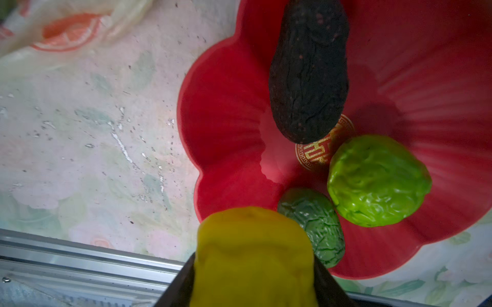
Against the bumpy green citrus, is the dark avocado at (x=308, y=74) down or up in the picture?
up
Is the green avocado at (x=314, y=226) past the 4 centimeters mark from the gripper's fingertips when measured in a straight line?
yes
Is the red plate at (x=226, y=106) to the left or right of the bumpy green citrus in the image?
left
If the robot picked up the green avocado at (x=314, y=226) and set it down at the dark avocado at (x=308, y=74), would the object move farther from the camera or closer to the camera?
closer
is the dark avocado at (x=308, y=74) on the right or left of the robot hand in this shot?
right
